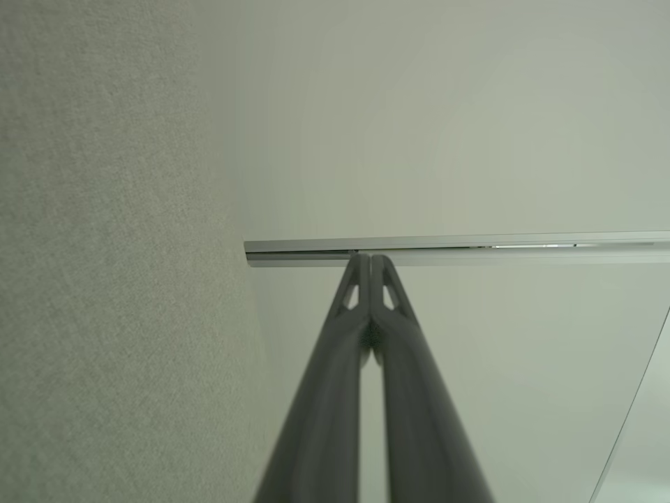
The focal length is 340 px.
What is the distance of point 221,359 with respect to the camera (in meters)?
0.350

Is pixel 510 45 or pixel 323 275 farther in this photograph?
pixel 323 275

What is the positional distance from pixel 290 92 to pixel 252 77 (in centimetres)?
7.3

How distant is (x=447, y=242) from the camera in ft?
2.355

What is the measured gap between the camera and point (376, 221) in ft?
2.371

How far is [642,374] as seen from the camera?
79.5cm

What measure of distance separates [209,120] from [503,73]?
0.502m

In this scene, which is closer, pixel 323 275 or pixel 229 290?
pixel 229 290

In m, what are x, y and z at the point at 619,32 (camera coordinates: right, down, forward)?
(0.483, -0.375, 0.495)

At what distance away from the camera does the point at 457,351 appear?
85.0 cm

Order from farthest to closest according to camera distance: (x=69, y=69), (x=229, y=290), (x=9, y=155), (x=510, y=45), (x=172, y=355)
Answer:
(x=510, y=45), (x=229, y=290), (x=172, y=355), (x=69, y=69), (x=9, y=155)

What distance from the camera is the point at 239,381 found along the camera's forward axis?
0.392 meters

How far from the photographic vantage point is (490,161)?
628mm

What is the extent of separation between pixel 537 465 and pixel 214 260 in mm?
1193

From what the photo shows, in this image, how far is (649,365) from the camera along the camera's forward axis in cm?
78.0

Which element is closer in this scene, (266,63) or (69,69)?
(69,69)

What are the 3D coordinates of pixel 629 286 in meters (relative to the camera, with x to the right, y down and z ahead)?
(0.681, 0.082, 0.701)

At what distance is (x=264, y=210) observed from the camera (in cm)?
74.5

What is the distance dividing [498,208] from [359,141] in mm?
318

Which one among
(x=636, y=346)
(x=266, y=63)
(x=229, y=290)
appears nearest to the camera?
(x=229, y=290)

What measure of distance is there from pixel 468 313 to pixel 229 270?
24.24 inches

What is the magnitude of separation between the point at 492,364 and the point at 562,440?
0.385m

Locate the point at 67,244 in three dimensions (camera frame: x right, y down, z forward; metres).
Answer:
(-0.137, -0.004, 0.190)
